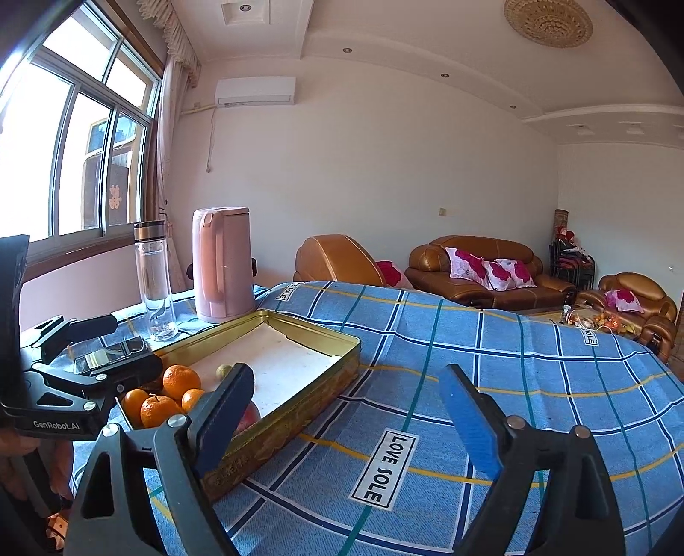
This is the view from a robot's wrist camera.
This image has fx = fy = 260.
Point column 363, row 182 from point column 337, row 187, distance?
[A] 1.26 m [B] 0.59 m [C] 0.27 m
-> [C] 0.27 m
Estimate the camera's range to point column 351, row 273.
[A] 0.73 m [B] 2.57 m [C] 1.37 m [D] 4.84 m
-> [C] 1.37 m
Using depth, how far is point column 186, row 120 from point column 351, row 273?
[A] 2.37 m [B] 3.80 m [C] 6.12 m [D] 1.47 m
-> [A] 2.37 m
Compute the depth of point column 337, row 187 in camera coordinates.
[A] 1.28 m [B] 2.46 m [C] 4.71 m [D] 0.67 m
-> [B] 2.46 m
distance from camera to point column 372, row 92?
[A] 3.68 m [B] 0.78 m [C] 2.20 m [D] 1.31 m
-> [C] 2.20 m
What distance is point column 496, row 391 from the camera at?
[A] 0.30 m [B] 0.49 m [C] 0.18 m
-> [A] 0.30 m
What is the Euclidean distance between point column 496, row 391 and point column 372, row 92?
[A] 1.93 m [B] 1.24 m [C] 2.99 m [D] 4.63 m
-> [C] 2.99 m
